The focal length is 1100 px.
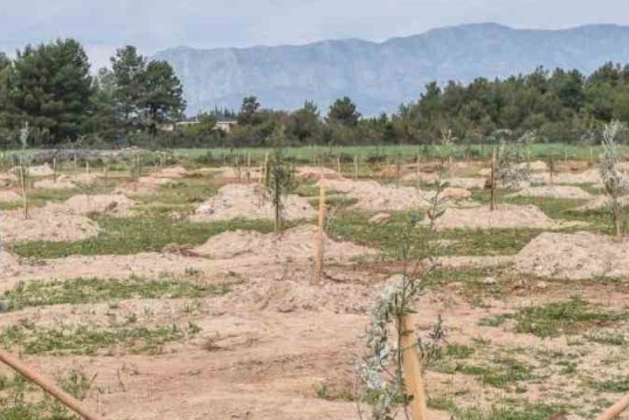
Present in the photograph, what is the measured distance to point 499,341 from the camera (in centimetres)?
914

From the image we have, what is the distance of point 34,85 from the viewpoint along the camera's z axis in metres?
61.4

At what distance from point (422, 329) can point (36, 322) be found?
3555 millimetres

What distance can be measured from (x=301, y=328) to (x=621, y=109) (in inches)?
2341

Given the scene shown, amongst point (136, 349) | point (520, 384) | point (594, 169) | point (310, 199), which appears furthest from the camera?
point (594, 169)

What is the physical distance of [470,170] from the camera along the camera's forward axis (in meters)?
40.0

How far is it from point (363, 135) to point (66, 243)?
1701 inches

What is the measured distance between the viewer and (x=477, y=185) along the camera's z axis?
3091 centimetres

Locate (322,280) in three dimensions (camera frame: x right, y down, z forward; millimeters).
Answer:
(83, 771, 12023)

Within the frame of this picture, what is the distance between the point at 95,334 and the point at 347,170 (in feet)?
105

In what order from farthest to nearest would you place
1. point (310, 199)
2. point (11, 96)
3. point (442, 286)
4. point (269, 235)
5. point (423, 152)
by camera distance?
point (11, 96) → point (423, 152) → point (310, 199) → point (269, 235) → point (442, 286)

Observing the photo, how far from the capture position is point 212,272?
45.2ft

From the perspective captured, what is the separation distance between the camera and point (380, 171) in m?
38.4

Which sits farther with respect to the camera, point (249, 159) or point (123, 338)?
point (249, 159)

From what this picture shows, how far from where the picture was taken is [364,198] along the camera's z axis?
25.2 meters

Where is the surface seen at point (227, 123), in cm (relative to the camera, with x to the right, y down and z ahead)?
(-592, -584, 7513)

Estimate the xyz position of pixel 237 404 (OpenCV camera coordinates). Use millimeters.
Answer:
(-487, 1233, 6919)

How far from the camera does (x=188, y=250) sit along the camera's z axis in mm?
16073

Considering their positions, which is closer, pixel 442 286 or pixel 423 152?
pixel 442 286

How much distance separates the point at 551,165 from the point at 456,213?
1175 cm

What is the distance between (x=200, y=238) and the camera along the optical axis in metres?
18.2

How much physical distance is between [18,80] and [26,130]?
41.1 meters

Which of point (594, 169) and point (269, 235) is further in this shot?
point (594, 169)
